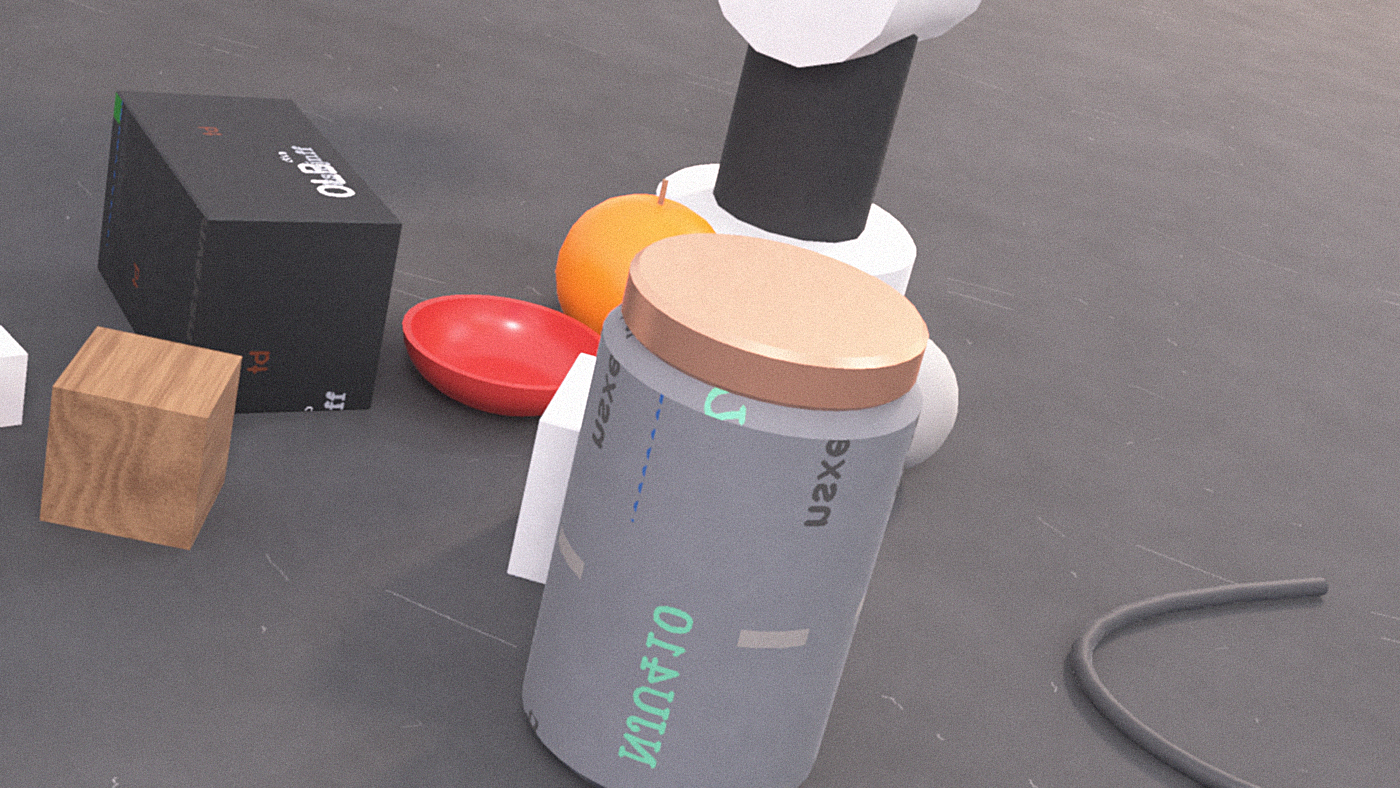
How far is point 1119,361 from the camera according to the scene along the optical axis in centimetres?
92.6

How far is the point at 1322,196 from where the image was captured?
1.28m

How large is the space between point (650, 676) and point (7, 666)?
0.17 m

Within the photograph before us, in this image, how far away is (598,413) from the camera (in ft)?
1.67

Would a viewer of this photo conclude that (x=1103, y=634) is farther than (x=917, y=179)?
No

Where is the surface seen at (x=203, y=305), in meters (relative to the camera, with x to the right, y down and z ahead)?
(-0.166, -0.030, 0.658)

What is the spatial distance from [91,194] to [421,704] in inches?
14.55

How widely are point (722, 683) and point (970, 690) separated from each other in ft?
0.47

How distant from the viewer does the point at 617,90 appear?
3.742 feet

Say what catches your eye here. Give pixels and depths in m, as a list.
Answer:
- box (249, 245): 0.656 m
- cube (139, 437): 0.584 m

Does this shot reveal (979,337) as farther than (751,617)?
Yes

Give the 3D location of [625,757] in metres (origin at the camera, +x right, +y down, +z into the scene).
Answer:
(-0.020, 0.097, 0.524)

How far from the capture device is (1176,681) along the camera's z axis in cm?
66.3

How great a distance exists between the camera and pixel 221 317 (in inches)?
26.11

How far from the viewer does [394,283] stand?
81.7 centimetres

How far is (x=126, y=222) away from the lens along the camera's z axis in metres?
0.73

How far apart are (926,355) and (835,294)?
0.720 feet

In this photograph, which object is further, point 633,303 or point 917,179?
point 917,179
